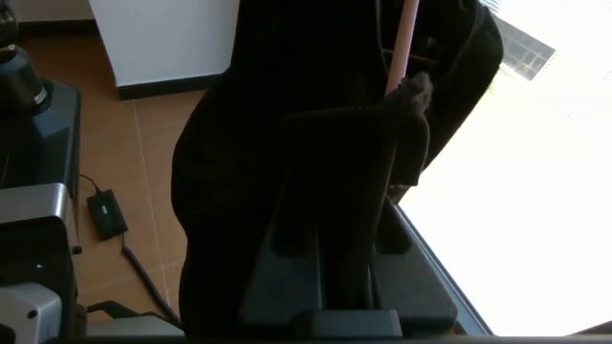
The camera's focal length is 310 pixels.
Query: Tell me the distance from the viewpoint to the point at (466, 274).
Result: That's 4.2 feet.
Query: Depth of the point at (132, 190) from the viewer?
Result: Depth: 4.4 feet.
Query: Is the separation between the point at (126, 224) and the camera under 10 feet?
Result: Yep.
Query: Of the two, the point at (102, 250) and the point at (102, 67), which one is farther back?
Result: The point at (102, 67) is deeper.
